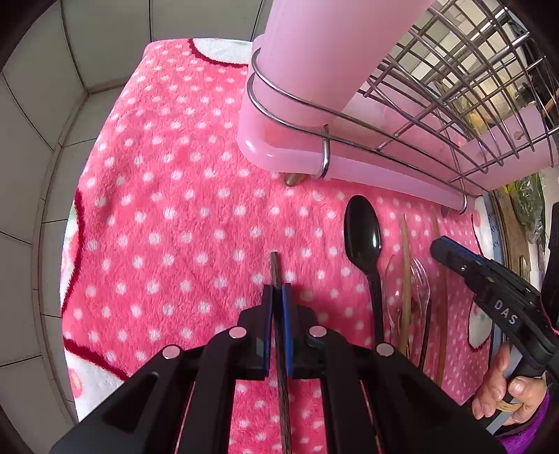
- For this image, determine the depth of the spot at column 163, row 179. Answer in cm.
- 12.2 cm
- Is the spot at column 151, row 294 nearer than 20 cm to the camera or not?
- yes
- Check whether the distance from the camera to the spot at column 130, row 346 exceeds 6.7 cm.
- yes
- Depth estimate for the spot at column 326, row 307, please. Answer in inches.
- 5.2 in
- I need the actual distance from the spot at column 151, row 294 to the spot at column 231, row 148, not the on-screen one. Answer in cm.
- 10.8 cm
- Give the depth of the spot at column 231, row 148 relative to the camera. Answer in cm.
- 13.9 cm
